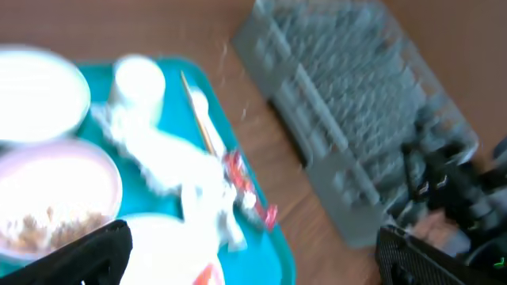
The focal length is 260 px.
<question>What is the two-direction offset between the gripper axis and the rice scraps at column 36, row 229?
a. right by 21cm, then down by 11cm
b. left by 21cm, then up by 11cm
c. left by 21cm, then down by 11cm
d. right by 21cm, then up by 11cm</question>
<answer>c.</answer>
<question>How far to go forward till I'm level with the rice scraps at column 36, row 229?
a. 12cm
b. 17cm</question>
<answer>a.</answer>
